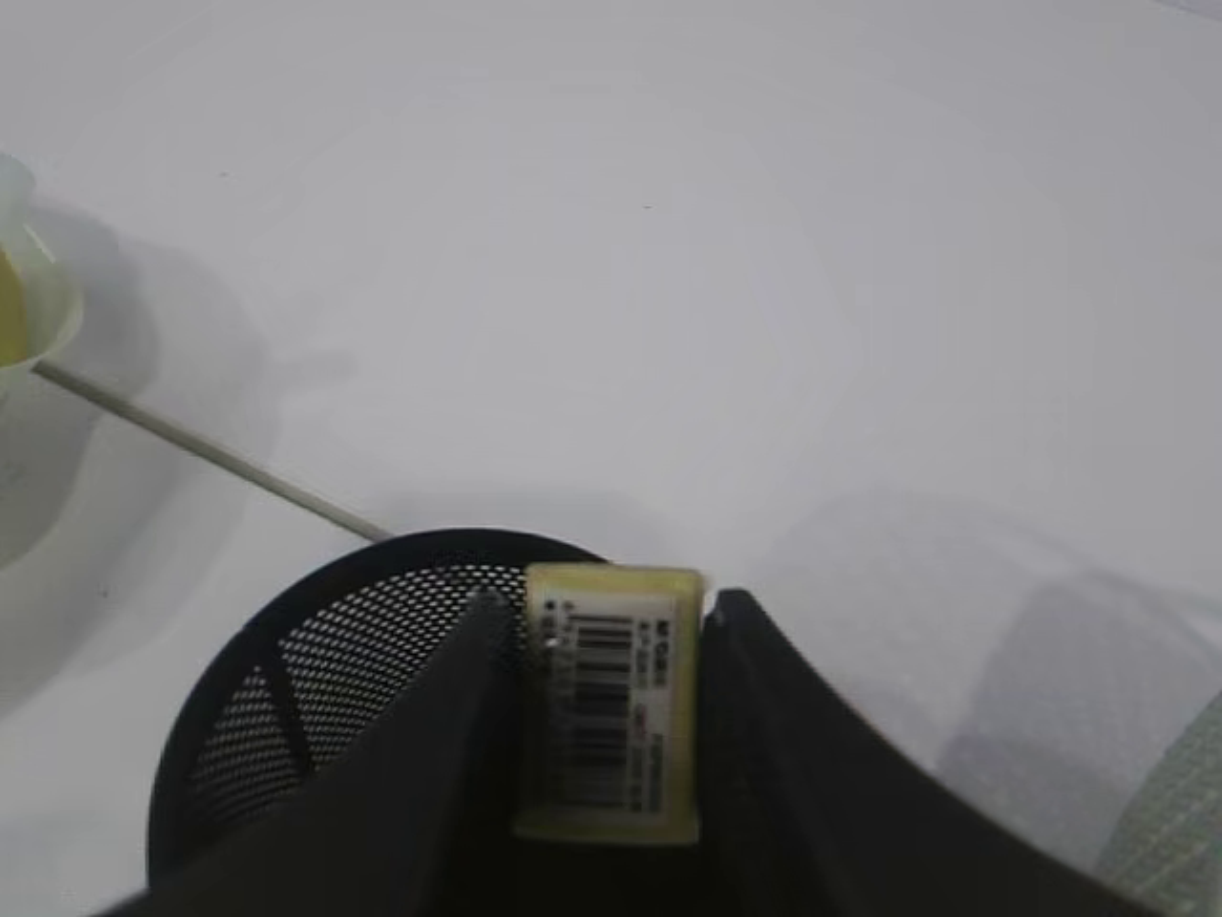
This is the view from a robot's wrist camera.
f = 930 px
The breadth of the eraser is about 1.8 centimeters.
End to end, the eraser spans about 3.1 centimeters.
A string stretched from the pen holder at [308, 669] to the eraser at [608, 702] would measure 7.2 centimeters.
